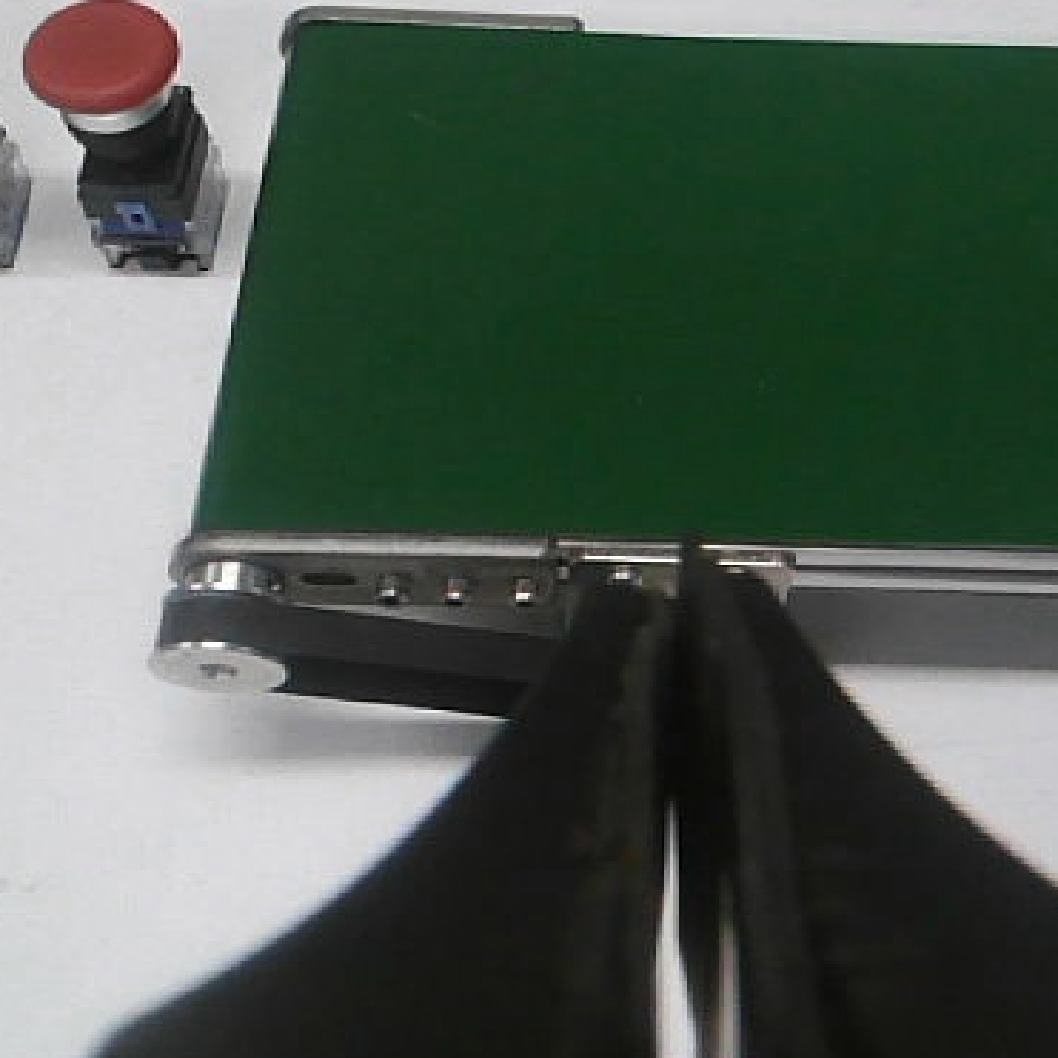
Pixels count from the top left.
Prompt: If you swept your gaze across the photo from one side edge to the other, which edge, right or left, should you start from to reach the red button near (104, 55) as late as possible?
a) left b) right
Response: b)

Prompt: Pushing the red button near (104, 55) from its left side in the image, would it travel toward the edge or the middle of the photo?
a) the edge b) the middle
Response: b)

